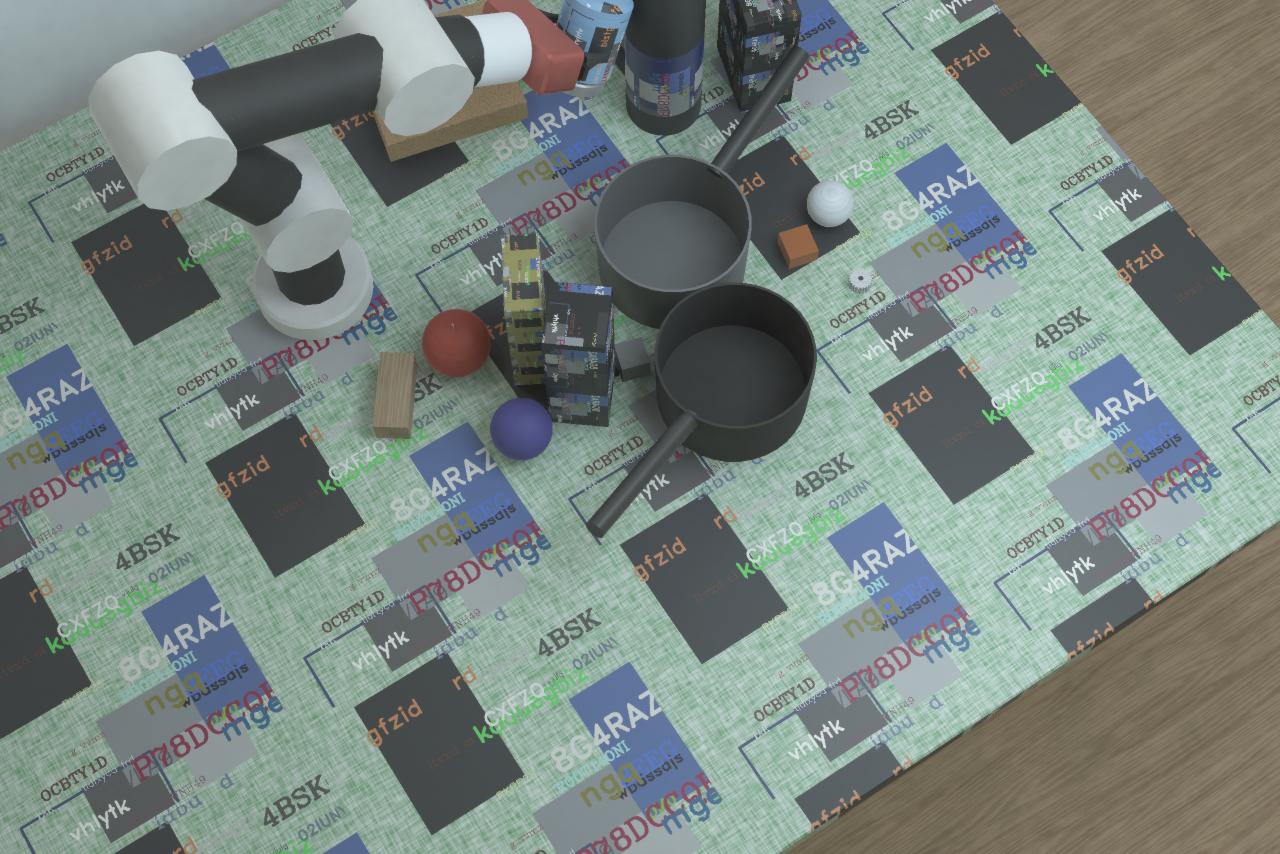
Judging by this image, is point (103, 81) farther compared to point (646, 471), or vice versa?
point (646, 471)

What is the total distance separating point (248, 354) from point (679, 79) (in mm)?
563

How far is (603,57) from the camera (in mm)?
2037

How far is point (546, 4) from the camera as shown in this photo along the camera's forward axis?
2.348 metres

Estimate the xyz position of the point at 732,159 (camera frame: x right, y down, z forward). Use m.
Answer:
(0.101, -0.293, 2.152)

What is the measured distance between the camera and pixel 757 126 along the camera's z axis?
2.160 metres

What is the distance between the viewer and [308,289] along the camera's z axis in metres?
2.116

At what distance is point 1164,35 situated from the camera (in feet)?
10.853

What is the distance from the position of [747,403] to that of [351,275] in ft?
1.499

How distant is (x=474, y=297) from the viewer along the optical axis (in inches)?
86.22

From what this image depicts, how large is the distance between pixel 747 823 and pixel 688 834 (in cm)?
6.0

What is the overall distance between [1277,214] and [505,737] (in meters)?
1.782

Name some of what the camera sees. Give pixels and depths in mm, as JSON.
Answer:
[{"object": "pot", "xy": [681, 218], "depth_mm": 2225}, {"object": "ball", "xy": [830, 203], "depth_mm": 2181}]

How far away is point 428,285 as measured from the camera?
7.206 ft

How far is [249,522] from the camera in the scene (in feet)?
6.835

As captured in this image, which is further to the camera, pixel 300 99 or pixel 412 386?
pixel 412 386

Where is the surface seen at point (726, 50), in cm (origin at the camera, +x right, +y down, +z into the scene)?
(10.0, -43.5, 227.1)

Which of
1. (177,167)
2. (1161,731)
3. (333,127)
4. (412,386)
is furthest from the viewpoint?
(1161,731)
